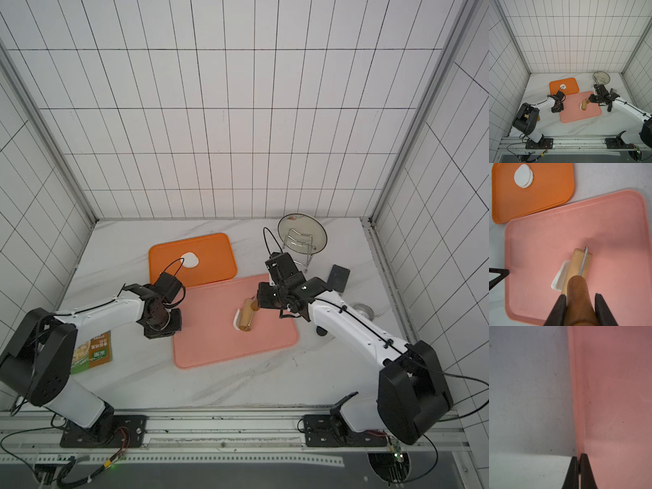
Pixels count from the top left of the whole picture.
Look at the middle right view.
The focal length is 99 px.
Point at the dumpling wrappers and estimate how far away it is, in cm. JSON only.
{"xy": [523, 175], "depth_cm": 29.7}
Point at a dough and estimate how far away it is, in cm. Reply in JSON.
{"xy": [561, 275], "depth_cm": 20.1}
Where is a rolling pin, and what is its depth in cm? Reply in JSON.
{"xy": [578, 264], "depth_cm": 17.0}
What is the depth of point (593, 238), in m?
0.222
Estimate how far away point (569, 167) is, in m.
0.255
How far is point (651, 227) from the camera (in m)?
0.187
